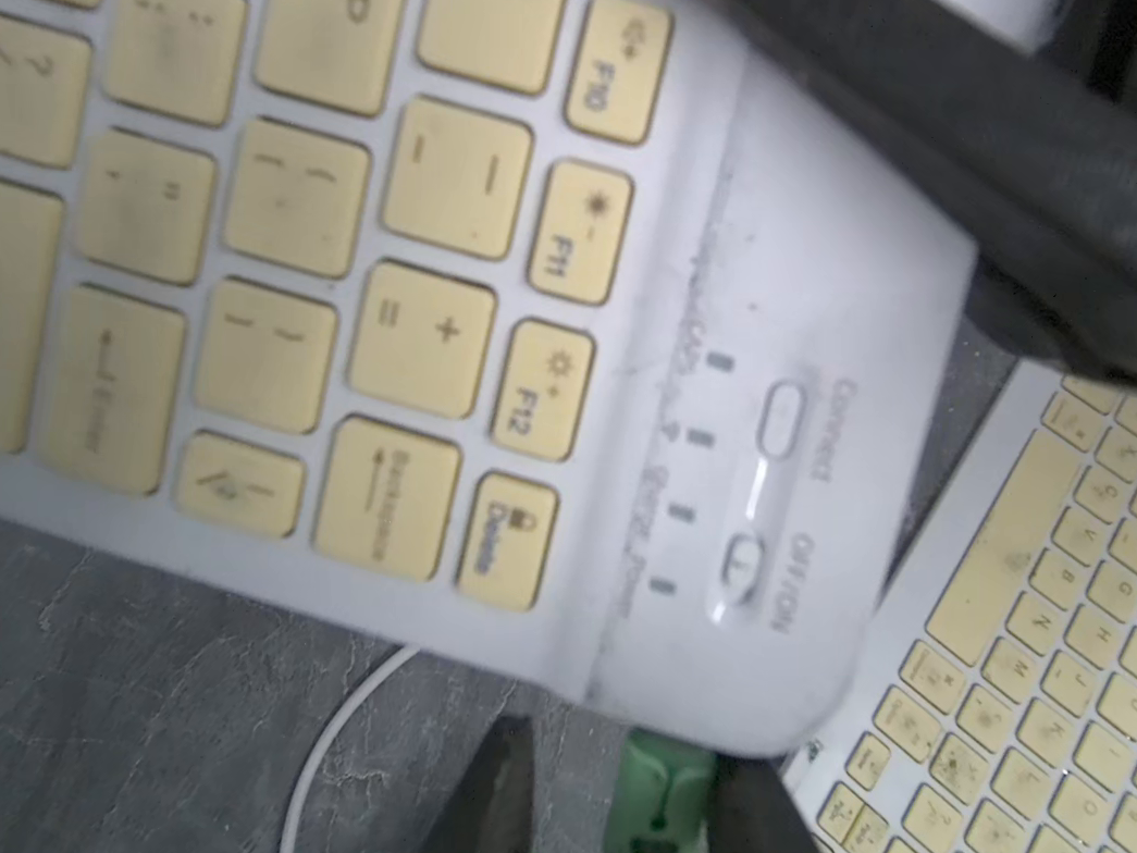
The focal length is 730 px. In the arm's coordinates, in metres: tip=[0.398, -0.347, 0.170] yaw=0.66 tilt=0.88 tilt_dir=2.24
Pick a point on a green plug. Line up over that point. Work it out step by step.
Green plug: pixel (653, 843)
Spot straight below the gripper: (623, 739)
Offset right in the image ≈ 0.003 m
Offset up in the image ≈ -0.010 m
Image right, in the arm's axes = (cos(yaw), sin(yaw)) = (cos(0.66), sin(0.66)) = (0.790, 0.613)
Image up, in the arm's axes = (-sin(yaw), cos(yaw)) = (-0.613, 0.790)
Move = offset right × image right + offset up × image up = 0.003 × (0.790, 0.613) + (-0.010) × (-0.613, 0.790) = (0.009, -0.006) m
Goal = tip + move = (0.398, -0.347) + (0.009, -0.006) = (0.407, -0.353) m
Length of the move = √(0.009² + (-0.006)²) = 0.011 m
Lined up before moving (within 0.02 m)? 0.011 < 0.02, so yes
